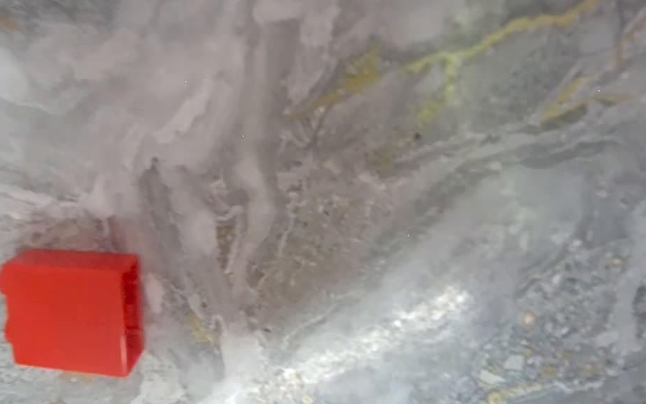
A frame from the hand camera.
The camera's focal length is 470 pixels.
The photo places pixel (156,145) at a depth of 130 millimeters.
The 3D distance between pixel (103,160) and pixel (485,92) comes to 101 millimeters.
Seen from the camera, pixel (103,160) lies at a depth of 130 millimeters.
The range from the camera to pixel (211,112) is 129 millimeters.
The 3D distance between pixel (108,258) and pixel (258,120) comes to 58 millimeters.
